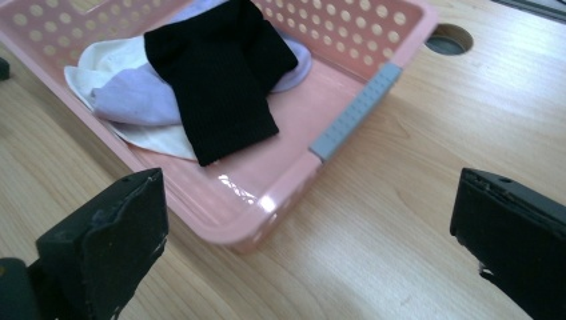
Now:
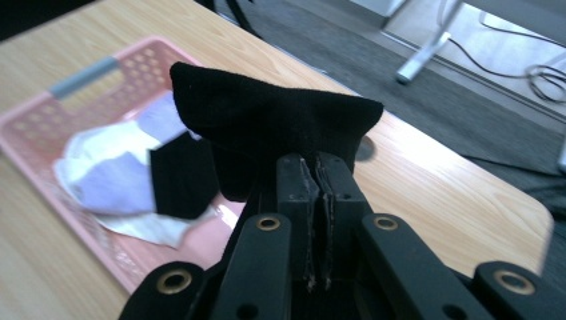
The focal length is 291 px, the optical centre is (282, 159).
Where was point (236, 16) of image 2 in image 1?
out of view
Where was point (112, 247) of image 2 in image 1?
[139, 163]
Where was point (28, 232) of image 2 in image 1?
[43, 154]
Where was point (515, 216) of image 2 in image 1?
out of view
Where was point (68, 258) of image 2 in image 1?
[87, 179]
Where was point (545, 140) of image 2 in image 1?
out of view
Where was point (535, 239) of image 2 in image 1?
out of view
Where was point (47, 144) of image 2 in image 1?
[58, 53]
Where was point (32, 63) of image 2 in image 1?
out of view
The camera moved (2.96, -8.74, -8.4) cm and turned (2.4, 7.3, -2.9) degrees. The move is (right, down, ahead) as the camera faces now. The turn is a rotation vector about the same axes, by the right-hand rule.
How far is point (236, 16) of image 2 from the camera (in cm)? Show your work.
In image 1: out of view, so can't triangulate
Depth ≈ 141.4 cm
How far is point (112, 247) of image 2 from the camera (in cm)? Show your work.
In image 1: (139, 163)
Lens distortion: small
Corrected for the turn = (139, 163) rotated by (-2.4, -7.3, 2.9) degrees = (89, 167)
Parallax in y = 167 − 247 = -80 px
Pixels from centre = 167 − 159 = 8 px
Depth = (focal length × move down − pixels from centre × move ahead) ÷ parallax = (291 × (-8.74) − 8 × (-8.4)) ÷ (-80) = (-2543.34 − (-67.2)) ÷ (-80) = -2476.14 ÷ (-80) = 31.0 cm
